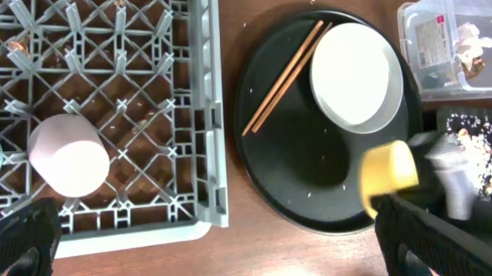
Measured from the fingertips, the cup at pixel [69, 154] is 10.2 inches away.
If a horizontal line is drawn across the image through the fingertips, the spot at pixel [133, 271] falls below it.
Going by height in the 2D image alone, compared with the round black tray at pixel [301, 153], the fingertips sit lower.
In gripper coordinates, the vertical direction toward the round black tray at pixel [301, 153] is down.
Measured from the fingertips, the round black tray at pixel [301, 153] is 17.4 inches away.
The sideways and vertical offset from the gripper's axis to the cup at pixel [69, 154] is 5.6 inches left and 4.4 inches down.
